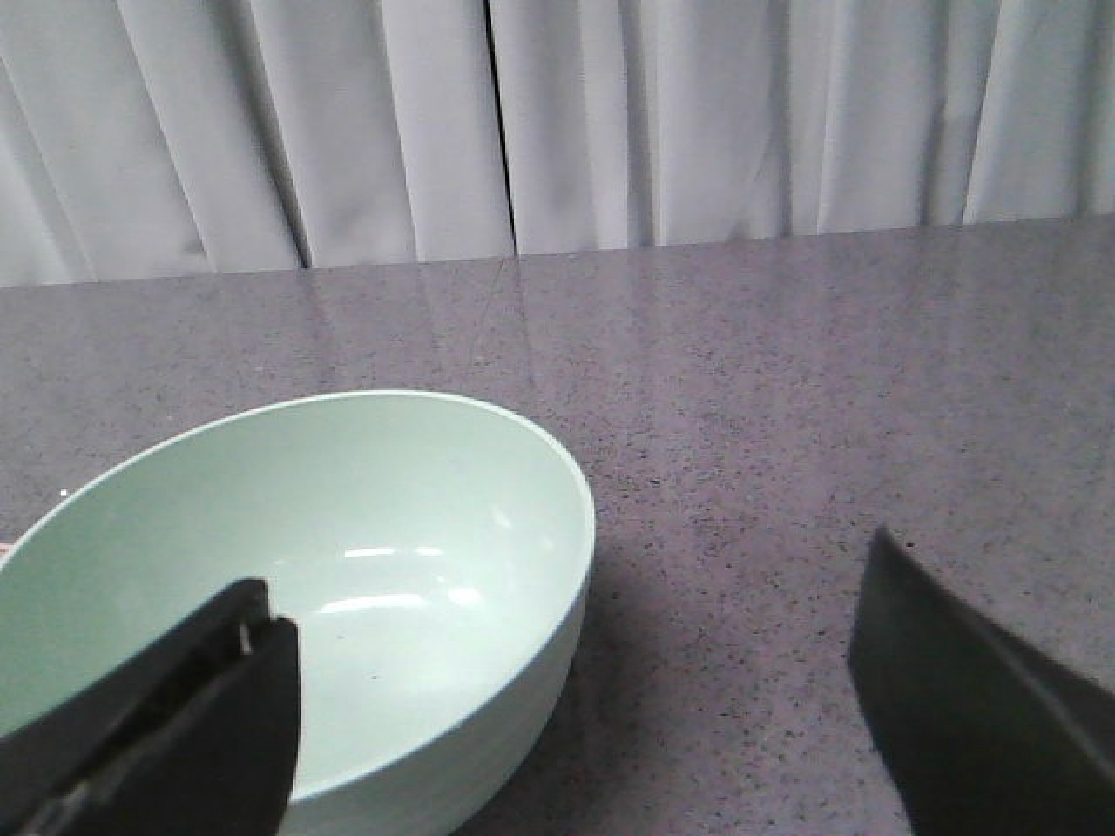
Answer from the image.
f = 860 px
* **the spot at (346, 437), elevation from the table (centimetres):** 8.0
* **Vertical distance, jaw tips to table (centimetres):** 18.2
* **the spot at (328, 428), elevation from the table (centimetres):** 8.5
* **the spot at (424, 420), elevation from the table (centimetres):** 8.8
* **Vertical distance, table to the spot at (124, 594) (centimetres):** 5.9
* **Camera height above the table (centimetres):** 26.7
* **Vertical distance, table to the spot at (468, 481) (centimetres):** 6.5
